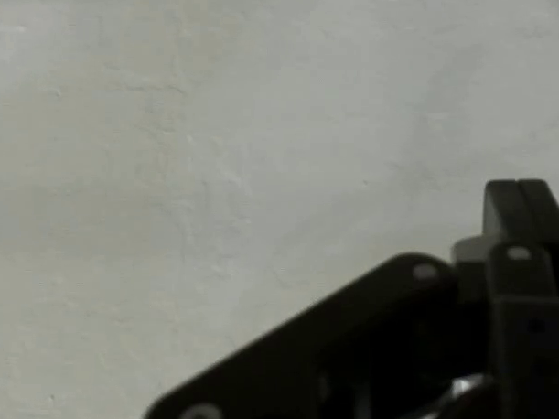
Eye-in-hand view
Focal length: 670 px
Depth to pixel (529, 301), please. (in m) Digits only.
0.102
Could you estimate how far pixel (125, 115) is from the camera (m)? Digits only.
0.350
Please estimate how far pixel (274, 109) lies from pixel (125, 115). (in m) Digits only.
0.074
